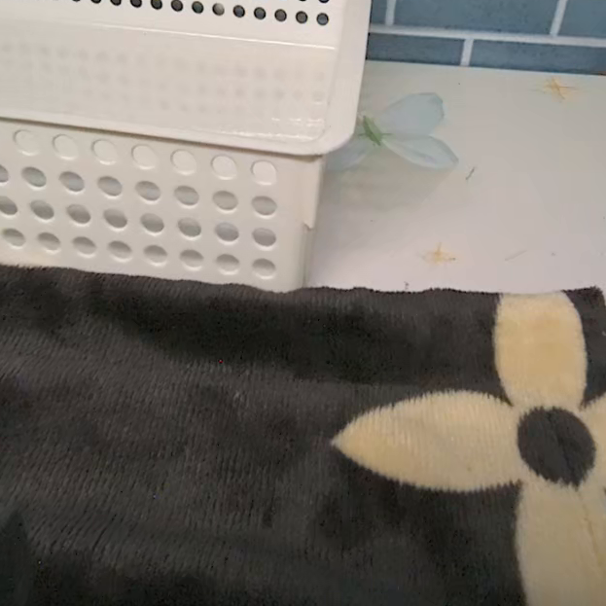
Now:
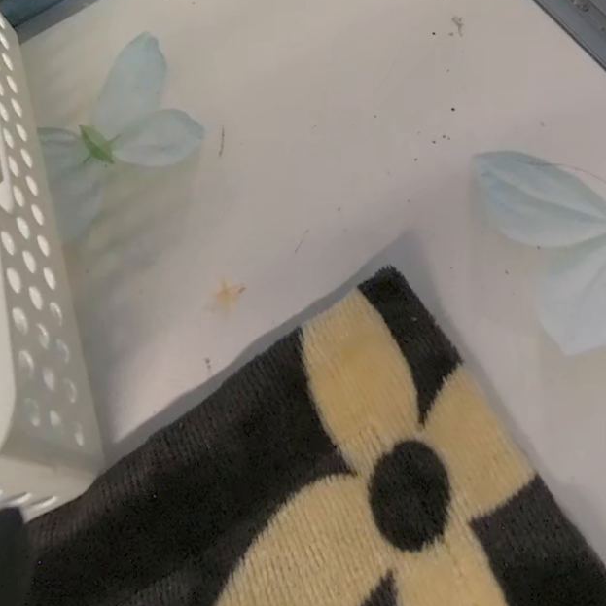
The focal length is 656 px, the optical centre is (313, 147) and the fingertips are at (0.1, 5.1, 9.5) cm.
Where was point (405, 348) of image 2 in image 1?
[588, 348]
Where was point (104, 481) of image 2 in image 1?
[308, 292]
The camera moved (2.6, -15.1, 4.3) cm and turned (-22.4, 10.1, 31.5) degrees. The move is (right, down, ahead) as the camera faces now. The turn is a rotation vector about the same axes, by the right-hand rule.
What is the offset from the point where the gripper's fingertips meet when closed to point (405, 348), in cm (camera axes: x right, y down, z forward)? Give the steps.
Same point in image 1: (588, 348)
Lens distortion: small
Corrected for the turn = (588, 348) rotated by (22.4, -10.1, -31.5) degrees = (456, -39)
Disparity in y = -39 - 348 = -387 px
Pixels from centre = -39 - 147 = -186 px
Depth = (focal length * move down - pixels from centre * move ahead) / disparity = (656 * (-15.1) - (-186) * 4.3) / (-387) = (-9905.6 - (-799.8)) / (-387) = -9105.8 / (-387) = 23.5 cm
Right of the camera ≈ 3.3 cm
Down from the camera ≈ 6.7 cm
From the fingertips = (right, down, depth) - fingertips = (3.3, 6.7, 23.5) - (0.1, 5.1, 9.5) = (3.2, 1.6, 14.0) cm
Between the fingers? no
